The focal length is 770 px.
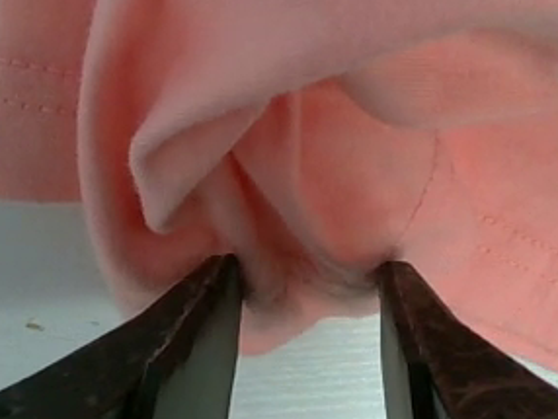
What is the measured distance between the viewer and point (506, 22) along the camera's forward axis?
76 mm

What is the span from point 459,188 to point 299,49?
0.084 meters

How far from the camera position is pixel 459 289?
0.174m

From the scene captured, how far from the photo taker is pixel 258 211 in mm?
142

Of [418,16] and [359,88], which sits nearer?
[418,16]

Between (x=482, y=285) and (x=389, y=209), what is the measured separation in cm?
4.2

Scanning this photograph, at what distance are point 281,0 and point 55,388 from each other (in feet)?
0.163

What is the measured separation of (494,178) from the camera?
6.43 inches

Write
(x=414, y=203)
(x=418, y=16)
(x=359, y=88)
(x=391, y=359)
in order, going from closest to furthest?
(x=418, y=16) < (x=359, y=88) < (x=391, y=359) < (x=414, y=203)

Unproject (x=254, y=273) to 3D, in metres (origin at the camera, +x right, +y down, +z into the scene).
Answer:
(-0.005, 0.013, 0.154)

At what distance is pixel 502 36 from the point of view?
94 mm

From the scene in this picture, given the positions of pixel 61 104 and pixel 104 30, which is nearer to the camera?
pixel 104 30

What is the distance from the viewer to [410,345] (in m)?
0.098

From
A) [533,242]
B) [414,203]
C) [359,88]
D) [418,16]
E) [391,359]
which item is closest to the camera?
[418,16]

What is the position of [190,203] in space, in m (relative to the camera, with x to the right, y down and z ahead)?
(-0.015, -0.001, 0.135)

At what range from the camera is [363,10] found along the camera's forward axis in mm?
79

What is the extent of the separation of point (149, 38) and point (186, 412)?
0.053 m

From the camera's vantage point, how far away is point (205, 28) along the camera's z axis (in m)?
0.098

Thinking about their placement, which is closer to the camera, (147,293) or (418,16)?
(418,16)

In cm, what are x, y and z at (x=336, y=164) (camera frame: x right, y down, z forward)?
(1.0, -0.8, 13.7)

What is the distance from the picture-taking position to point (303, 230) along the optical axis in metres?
0.138

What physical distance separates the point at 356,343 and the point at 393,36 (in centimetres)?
11.4

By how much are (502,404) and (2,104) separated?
96 millimetres
